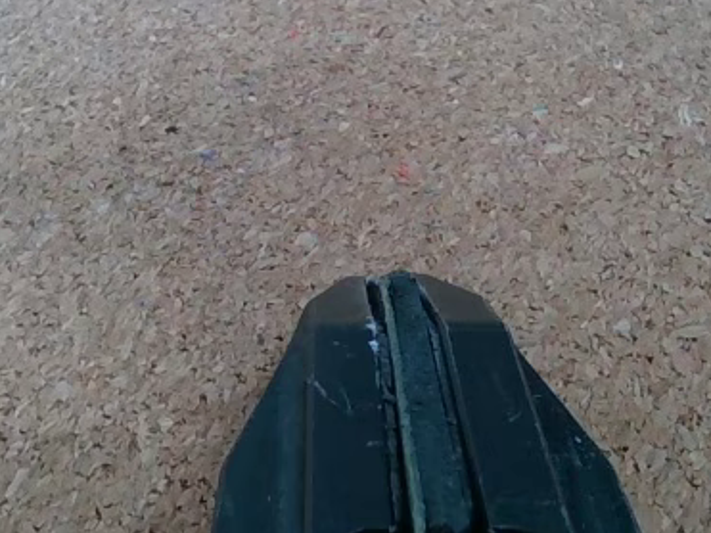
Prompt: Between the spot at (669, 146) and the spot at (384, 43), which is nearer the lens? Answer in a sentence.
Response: The spot at (669, 146) is closer to the camera.

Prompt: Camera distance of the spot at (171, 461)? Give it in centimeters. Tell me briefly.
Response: About 10 centimeters from the camera.

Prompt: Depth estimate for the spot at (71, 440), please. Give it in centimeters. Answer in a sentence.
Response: It's roughly 10 centimeters from the lens.

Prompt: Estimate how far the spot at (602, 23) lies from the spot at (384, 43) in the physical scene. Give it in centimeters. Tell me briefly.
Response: Just about 4 centimeters.

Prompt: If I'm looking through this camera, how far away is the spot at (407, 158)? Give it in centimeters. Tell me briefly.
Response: Looks like 13 centimeters.

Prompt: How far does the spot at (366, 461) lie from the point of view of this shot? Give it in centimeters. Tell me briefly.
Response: Around 6 centimeters.

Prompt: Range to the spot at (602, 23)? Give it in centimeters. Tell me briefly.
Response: 15 centimeters.

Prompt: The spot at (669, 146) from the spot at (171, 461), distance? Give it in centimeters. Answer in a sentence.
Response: That's roughly 9 centimeters.

